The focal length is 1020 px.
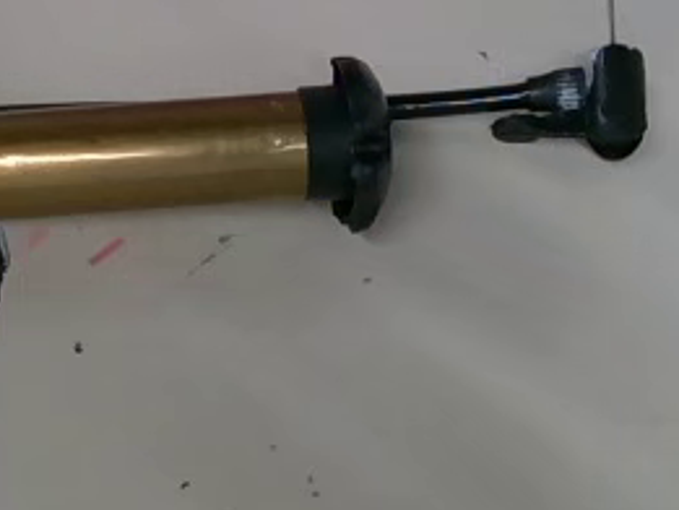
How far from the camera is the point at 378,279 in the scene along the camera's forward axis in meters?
0.255

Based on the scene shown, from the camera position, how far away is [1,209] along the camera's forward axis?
9.58 inches

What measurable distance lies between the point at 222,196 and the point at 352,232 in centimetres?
3.6

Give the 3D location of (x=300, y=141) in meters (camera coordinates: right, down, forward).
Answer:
(-0.010, -0.028, 0.245)

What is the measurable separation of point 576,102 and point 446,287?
2.65 inches

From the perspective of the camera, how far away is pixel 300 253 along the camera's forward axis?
0.257 m

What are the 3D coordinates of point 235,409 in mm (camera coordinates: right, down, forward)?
(-24, 35, 231)

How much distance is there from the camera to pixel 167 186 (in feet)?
0.805

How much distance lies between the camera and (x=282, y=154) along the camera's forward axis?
0.245 m

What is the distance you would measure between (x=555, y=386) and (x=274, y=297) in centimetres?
6.9

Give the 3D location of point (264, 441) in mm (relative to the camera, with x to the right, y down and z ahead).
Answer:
(-17, 41, 227)

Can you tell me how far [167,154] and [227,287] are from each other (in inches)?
1.41

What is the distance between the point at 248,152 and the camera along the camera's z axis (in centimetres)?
24.5

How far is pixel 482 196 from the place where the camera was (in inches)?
10.76

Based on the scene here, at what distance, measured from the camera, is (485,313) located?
252mm

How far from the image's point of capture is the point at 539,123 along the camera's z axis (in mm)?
284

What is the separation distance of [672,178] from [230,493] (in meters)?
0.151
